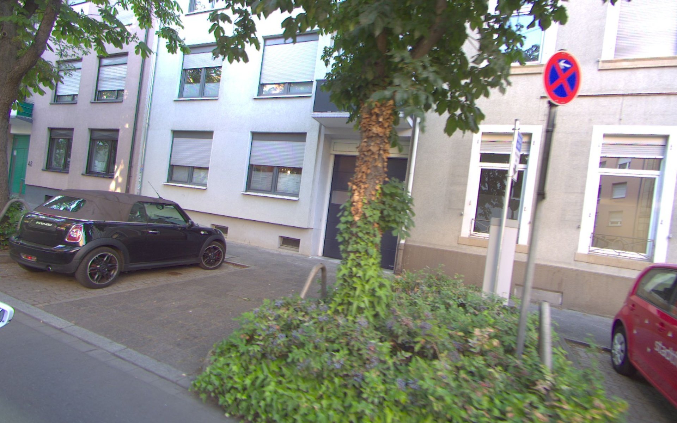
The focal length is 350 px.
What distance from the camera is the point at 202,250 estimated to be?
7227mm

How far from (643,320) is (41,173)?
21617 millimetres

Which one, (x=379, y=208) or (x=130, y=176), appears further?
(x=130, y=176)

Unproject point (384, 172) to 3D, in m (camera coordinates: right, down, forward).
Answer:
(0.43, -0.45, 3.31)

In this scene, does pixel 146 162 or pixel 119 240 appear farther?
pixel 146 162

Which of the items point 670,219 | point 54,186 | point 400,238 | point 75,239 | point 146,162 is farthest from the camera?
point 54,186

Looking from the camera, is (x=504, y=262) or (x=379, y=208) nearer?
(x=379, y=208)

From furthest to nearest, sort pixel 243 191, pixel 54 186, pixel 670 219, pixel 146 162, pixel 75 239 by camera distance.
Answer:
pixel 54 186 > pixel 146 162 > pixel 243 191 > pixel 670 219 > pixel 75 239

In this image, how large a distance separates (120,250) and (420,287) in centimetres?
487

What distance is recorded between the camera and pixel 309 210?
1017 centimetres

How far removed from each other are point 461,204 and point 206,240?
5910mm

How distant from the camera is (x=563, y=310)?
289 inches

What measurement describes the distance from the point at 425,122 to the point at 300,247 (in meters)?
8.27

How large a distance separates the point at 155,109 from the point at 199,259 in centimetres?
875

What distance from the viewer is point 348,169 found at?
34.5ft

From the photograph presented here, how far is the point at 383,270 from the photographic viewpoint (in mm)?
3305

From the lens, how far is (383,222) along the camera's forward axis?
3373 millimetres

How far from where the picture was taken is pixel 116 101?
1443 centimetres

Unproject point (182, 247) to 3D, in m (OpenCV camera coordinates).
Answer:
(-3.05, 0.50, 6.74)

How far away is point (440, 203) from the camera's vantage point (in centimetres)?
867

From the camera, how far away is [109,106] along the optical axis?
14.3 meters

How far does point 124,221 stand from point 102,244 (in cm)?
57

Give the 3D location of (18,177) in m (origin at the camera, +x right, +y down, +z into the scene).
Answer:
(-16.48, -2.16, 17.83)
